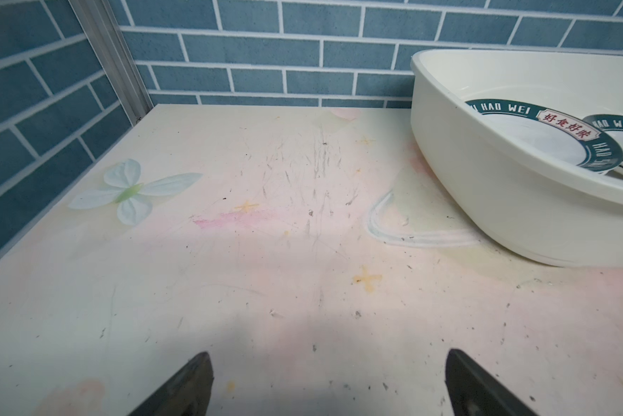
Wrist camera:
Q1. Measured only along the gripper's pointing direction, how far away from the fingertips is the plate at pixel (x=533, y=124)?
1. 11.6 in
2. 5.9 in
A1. 1.

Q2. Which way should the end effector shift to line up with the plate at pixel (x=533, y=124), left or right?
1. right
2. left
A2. 1.

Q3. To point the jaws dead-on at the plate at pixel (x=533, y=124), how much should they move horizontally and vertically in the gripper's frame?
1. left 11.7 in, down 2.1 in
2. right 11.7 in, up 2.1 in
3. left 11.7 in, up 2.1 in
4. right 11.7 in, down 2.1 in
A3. 2.

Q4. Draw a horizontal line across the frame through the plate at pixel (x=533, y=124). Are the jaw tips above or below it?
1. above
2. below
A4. 2.

